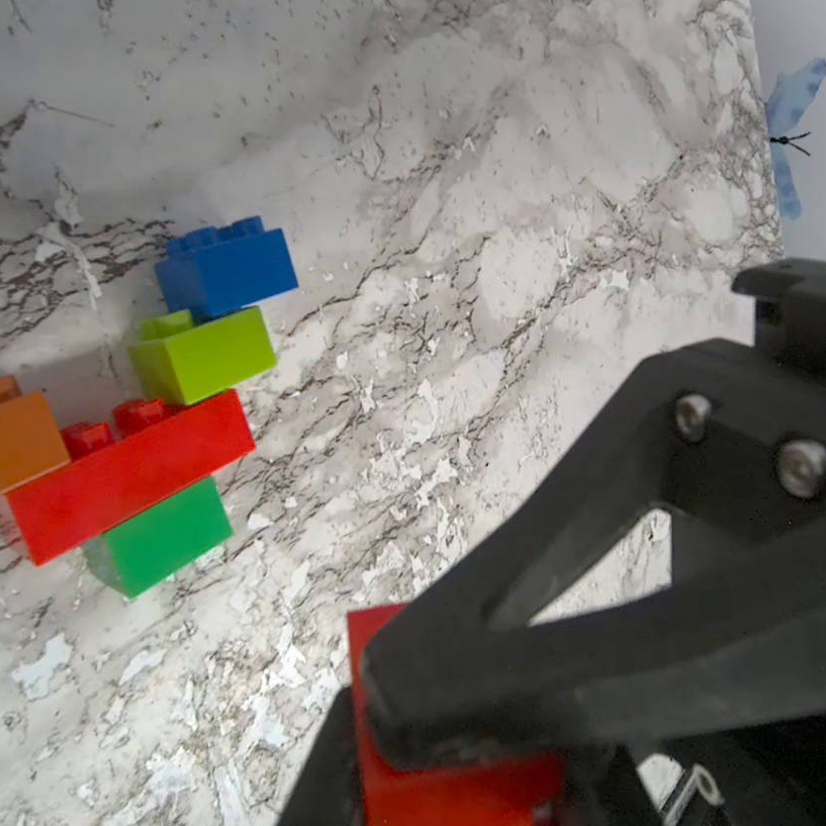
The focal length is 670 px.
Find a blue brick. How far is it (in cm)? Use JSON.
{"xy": [230, 266], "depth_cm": 20.6}
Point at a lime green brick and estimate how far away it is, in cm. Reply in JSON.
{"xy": [191, 361], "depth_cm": 19.6}
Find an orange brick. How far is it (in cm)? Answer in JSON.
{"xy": [0, 447], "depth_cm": 16.2}
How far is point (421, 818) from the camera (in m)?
0.071
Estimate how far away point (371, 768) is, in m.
0.071
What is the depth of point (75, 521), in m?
0.172
